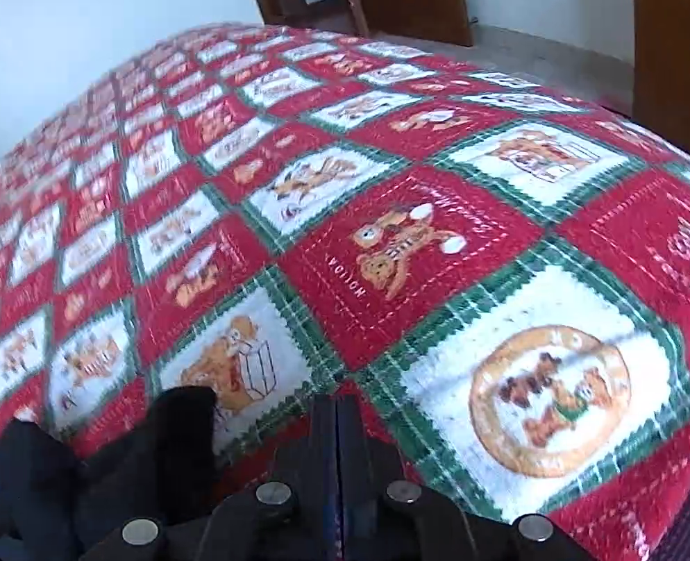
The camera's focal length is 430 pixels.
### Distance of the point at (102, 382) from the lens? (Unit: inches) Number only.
8.9

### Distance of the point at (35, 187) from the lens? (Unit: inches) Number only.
24.2

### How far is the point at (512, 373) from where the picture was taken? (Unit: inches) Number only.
5.0

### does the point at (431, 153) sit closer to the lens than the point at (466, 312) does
no

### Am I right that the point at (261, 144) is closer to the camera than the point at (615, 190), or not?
no

